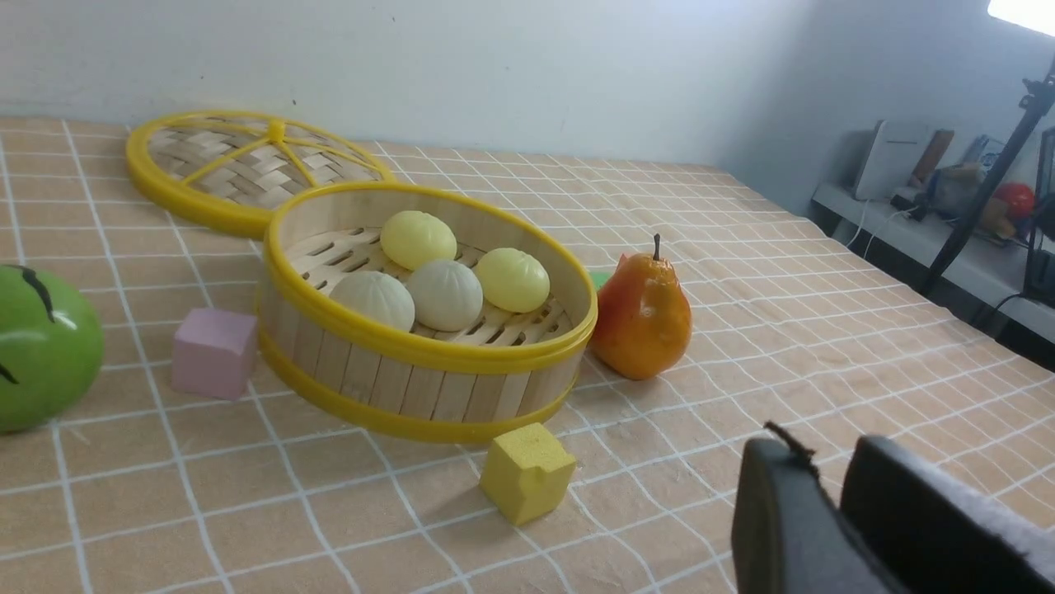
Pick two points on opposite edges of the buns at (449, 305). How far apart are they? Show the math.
True size ≈ 4.8 cm
Edges: (435, 260), (457, 331)
Size in the image = sqrt((457 - 435)^2 + (331 - 260)^2) = 74 px
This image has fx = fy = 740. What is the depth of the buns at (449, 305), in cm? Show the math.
Distance from the camera = focal length * true size / size in the image = 740 * 4.8 / 74 = 48.0 cm
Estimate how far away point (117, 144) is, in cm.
63.1
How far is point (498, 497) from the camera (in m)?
0.407
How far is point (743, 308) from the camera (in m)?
0.718
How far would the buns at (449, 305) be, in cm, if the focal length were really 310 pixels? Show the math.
Distance from the camera = focal length * true size / size in the image = 310 * 4.8 / 74 = 20.1 cm
